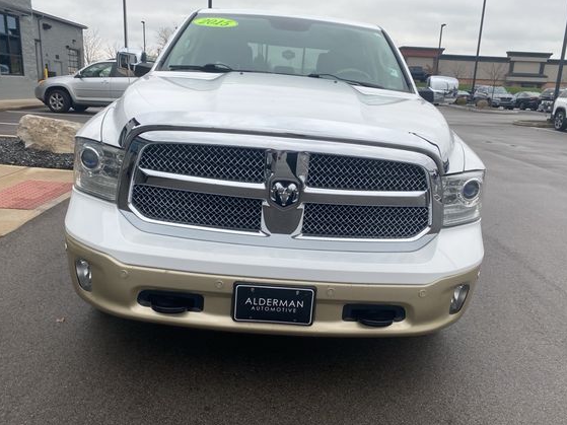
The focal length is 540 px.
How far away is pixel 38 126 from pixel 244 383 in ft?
23.9

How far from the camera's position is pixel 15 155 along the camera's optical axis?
7939 millimetres

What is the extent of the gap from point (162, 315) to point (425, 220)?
4.11ft

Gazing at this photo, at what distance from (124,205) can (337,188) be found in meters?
0.94

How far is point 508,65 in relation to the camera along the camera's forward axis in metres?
73.4

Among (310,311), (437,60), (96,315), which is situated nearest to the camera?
(310,311)

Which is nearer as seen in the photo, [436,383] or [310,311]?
[310,311]

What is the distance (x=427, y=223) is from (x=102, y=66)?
15.5 m

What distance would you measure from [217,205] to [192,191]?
127 millimetres

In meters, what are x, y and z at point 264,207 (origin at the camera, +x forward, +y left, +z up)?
(2.33, 0.08, 0.02)

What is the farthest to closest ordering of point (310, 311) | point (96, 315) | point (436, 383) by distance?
1. point (96, 315)
2. point (436, 383)
3. point (310, 311)

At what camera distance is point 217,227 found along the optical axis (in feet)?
7.79

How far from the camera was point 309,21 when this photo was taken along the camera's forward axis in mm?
4395

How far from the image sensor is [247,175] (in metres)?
2.33

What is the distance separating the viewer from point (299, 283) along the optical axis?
2240 mm

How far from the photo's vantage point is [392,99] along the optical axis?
3.31 metres

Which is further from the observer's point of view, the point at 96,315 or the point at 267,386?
the point at 96,315

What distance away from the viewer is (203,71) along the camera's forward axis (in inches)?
145

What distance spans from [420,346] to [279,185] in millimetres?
1446

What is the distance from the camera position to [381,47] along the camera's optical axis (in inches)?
168

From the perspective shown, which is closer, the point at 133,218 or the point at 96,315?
the point at 133,218

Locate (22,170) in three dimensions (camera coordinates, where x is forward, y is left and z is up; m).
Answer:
(7.11, 3.44, 0.55)

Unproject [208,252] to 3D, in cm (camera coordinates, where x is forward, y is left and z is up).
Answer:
(226, 32, -17)
